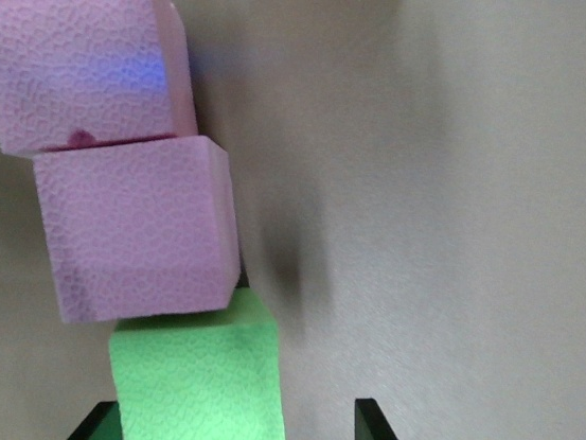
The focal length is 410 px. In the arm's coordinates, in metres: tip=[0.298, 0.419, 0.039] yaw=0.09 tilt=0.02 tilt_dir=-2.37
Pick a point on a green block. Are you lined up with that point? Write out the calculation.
Green block: at (199, 408)
Going straight down, the gripper lands at: (238, 405)
Gap right in the picture ≈ -0.012 m
Gap up in the picture ≈ 0.007 m
Picture right, in the arm's axes = (cos(yaw), sin(yaw)) = (cos(0.09), sin(0.09)) = (0.996, 0.090)
Picture up, in the arm's axes = (-sin(yaw), cos(yaw)) = (-0.090, 0.996)
Move = gap right · picture right + gap up · picture up = -0.012 · (0.996, 0.090) + 0.007 · (-0.090, 0.996) = (-0.013, 0.006) m
New position = tip + move = (0.298, 0.419) + (-0.013, 0.006) = (0.285, 0.425) m
Distance to move = √((-0.013)² + 0.006²) = 0.014 m
Lined up (within 0.02 m)? 0.014 < 0.02, so yes
